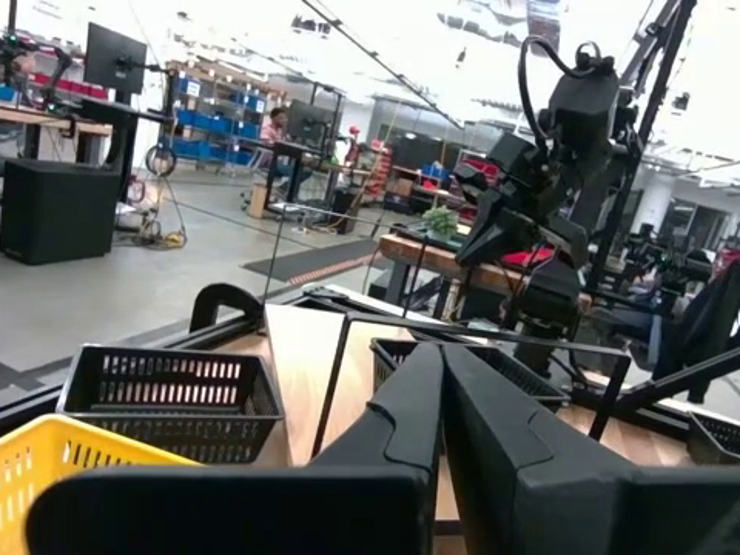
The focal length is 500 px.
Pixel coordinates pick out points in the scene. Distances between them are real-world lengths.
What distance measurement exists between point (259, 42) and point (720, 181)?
439.9 cm

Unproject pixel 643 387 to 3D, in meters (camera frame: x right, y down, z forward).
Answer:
(0.379, 0.153, 0.664)

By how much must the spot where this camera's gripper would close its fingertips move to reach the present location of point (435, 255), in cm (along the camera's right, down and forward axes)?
(21.8, -10.0, 166.4)

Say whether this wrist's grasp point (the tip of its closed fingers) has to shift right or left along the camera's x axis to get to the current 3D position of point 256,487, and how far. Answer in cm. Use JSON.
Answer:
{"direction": "left", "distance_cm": 2.5}

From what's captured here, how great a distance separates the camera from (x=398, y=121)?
4.895 metres

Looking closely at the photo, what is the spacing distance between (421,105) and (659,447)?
4560 millimetres

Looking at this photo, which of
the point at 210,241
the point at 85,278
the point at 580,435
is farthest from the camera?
the point at 210,241

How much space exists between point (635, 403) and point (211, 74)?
196.47 inches

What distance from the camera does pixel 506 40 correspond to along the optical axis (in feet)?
14.465

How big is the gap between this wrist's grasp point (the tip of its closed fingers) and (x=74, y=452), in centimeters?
31.8

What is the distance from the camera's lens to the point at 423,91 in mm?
4716

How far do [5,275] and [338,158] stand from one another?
3.011 m

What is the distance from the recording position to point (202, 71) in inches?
189.14

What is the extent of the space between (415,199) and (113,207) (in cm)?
265.9

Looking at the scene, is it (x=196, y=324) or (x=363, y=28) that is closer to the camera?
(x=196, y=324)

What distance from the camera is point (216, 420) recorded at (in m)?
0.384

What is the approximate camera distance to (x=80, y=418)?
0.348m

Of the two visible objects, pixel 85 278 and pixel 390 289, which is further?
pixel 85 278

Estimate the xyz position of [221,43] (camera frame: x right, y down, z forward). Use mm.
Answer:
(-1418, -2240, 4874)

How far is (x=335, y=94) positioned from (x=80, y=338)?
133.07 inches

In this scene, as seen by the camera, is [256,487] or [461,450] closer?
[256,487]

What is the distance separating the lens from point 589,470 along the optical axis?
0.055 m

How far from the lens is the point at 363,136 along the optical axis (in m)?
5.037

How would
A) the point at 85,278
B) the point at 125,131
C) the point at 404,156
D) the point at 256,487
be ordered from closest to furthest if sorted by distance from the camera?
the point at 256,487
the point at 85,278
the point at 125,131
the point at 404,156

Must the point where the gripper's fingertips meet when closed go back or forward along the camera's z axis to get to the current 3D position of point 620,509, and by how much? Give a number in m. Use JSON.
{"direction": "back", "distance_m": 0.071}

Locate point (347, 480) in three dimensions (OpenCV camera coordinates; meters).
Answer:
(-0.002, 0.014, 0.035)

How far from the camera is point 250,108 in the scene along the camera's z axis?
5003 mm
